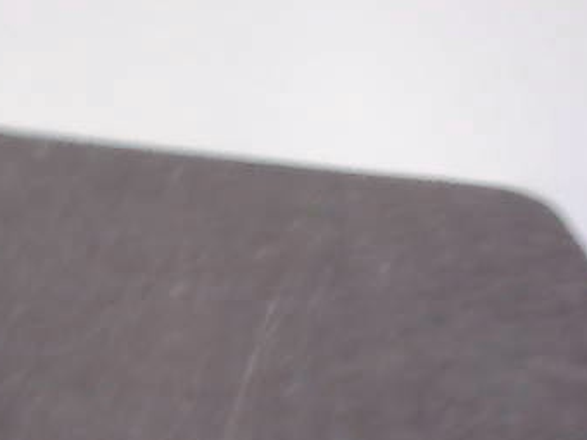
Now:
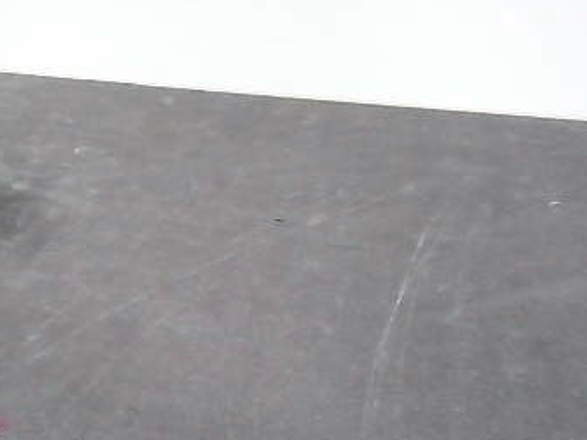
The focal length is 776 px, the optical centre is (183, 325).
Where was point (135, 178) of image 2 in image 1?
[11, 243]
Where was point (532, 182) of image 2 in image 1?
[368, 244]
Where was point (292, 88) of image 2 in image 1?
[161, 140]
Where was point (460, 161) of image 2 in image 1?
[308, 222]
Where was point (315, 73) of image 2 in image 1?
[182, 127]
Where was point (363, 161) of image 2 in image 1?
[224, 222]
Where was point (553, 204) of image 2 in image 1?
[384, 269]
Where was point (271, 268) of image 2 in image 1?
[138, 342]
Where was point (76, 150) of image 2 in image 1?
out of view
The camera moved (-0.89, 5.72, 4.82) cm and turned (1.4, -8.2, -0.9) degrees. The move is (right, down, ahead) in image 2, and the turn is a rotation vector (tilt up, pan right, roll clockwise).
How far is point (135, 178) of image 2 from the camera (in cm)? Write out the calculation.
In image 1: (11, 243)
Lens distortion: small
Without the rotation = (11, 243) rotated by (-1.4, 8.2, 0.9) degrees = (126, 262)
Shift in y = 262 - 178 = 84 px
Pixels from centre = 262 - 325 = -63 px
Depth = (focal length * move down - pixels from centre * move ahead) / shift = (776 * 5.72 - (-63) * 4.82) / 84 = (4438.72 - (-303.66)) / 84 = 4742.38 / 84 = 56.5 cm
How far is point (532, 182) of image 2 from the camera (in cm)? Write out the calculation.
In image 1: (368, 244)
Lens distortion: small
Without the rotation = (368, 244) rotated by (-1.4, 8.2, 0.9) degrees = (491, 264)
Shift in y = 264 - 182 = 82 px
Pixels from centre = 264 - 325 = -61 px
Depth = (focal length * move down - pixels from centre * move ahead) / shift = (776 * 5.72 - (-61) * 4.82) / 82 = (4438.72 - (-294.02)) / 82 = 4732.74 / 82 = 57.7 cm
